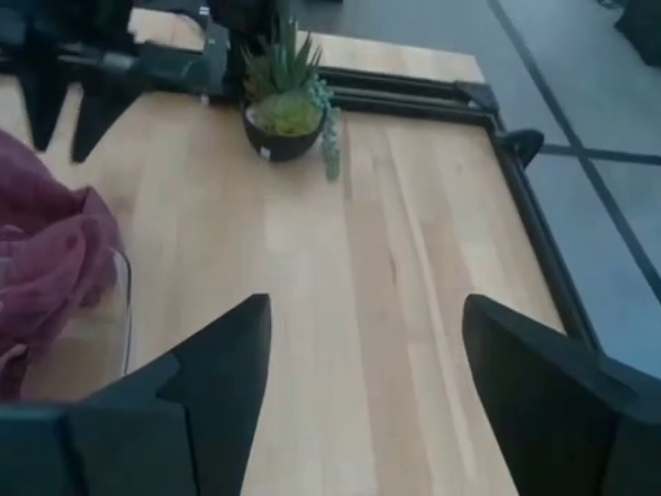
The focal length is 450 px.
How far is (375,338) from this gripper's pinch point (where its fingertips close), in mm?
354

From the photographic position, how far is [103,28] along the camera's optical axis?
0.299 meters

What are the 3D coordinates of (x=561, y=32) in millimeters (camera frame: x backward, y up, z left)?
(-3057, 1461, -1564)

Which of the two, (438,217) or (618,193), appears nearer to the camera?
(438,217)

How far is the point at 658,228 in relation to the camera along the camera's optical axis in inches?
81.81

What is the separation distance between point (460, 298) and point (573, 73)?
2854mm

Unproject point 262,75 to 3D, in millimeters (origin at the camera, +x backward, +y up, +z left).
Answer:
(-522, 202, 80)

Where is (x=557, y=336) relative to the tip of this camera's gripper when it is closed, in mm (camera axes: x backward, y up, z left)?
(29, 3, -32)

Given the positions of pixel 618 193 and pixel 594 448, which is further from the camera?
pixel 618 193

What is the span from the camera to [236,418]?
8.6cm

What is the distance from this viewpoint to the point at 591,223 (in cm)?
199.4

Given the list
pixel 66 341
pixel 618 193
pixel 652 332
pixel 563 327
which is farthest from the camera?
pixel 618 193

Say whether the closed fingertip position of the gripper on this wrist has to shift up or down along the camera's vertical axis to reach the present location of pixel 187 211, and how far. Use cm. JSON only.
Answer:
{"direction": "up", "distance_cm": 5.9}

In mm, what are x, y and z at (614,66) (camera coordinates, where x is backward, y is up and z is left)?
(-2919, 1170, -1838)

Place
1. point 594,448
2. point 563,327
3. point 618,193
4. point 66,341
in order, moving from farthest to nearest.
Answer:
point 618,193
point 563,327
point 66,341
point 594,448

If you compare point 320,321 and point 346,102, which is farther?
point 346,102

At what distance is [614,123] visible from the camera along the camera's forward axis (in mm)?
2533

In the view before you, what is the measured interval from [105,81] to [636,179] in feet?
8.520

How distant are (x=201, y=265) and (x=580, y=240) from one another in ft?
6.169

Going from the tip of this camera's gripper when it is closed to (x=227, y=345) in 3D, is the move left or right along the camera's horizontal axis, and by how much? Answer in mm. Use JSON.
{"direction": "left", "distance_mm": 26}

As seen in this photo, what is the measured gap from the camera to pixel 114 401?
60 millimetres

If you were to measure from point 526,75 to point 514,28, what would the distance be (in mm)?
535

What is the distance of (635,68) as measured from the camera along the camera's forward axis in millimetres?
2975

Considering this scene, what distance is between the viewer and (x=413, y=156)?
0.628 meters

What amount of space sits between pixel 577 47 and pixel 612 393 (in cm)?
357.0

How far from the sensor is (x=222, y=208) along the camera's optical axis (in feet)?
1.654

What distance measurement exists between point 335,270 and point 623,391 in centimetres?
42.8
